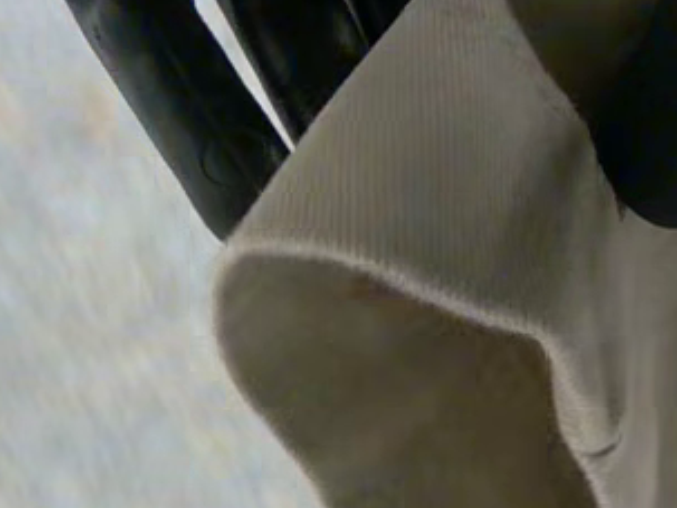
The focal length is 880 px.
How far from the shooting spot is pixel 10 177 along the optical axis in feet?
2.23

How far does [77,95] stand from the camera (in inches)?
26.60

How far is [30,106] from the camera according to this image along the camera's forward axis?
2.207 ft

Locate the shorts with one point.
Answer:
(499, 254)

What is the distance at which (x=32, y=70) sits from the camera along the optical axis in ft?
2.19

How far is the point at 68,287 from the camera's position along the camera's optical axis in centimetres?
70.0

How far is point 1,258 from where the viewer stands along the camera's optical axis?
0.69 m

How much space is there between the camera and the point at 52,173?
2.241ft

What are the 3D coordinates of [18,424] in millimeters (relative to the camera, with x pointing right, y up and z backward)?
(-240, -129, -716)

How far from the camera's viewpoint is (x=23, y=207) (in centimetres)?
68.5
